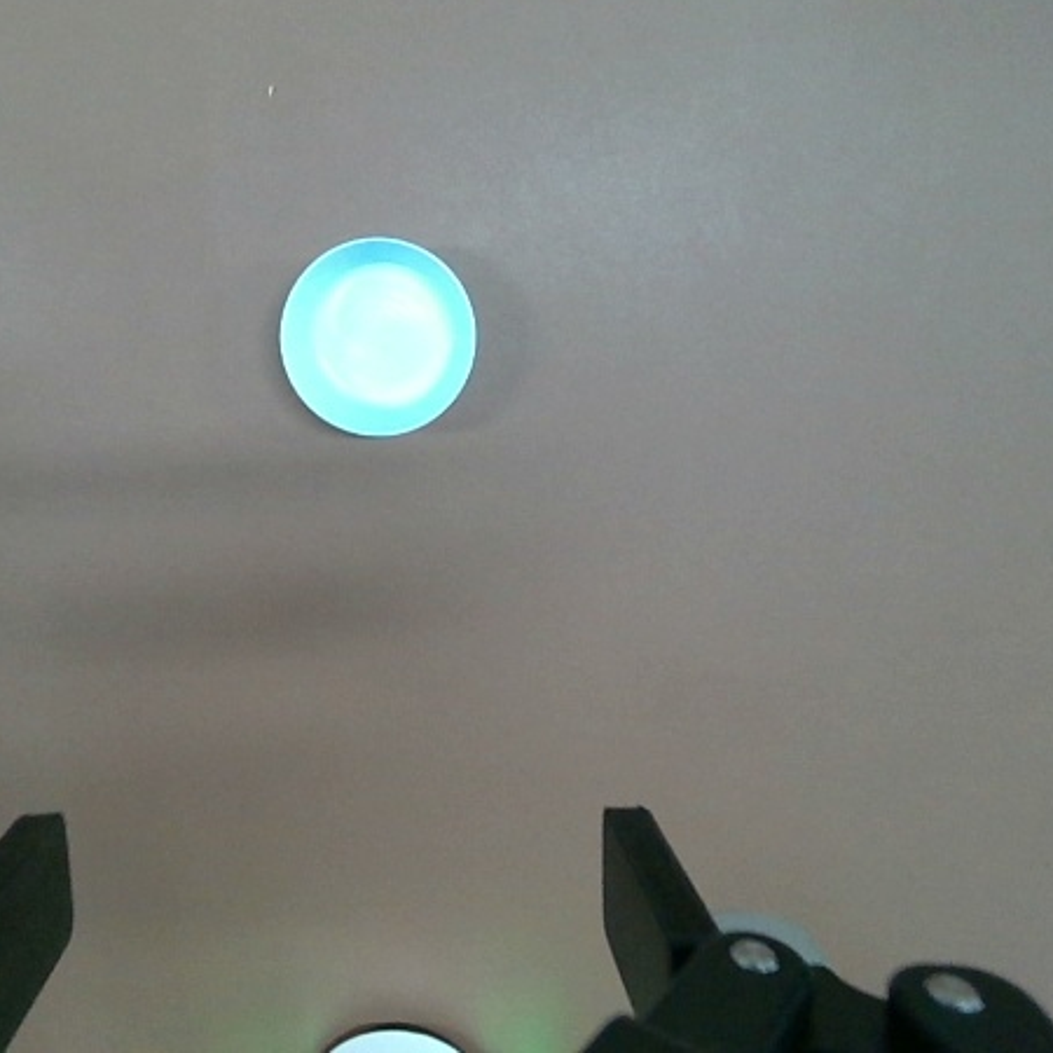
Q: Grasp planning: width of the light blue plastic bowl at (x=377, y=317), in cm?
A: Maybe 12.1 cm.
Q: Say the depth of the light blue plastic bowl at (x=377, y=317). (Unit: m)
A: About 0.584 m from the camera.
